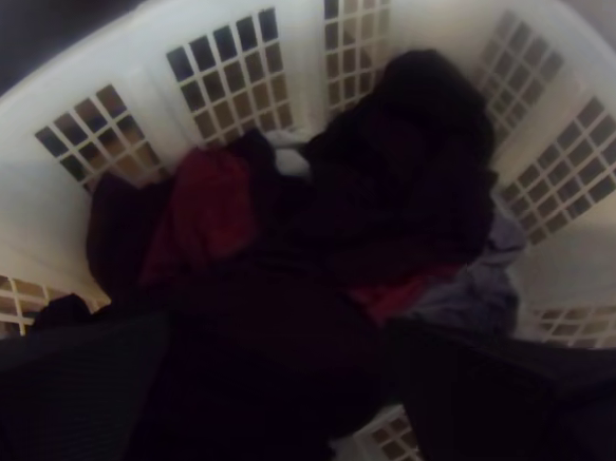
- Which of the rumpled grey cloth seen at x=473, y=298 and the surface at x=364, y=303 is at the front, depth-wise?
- The surface at x=364, y=303.
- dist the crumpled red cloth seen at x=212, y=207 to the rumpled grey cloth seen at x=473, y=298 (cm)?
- 26.5 cm.
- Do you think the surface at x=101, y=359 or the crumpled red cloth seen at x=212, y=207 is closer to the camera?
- The surface at x=101, y=359.
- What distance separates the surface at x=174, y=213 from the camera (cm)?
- 31.0 cm.
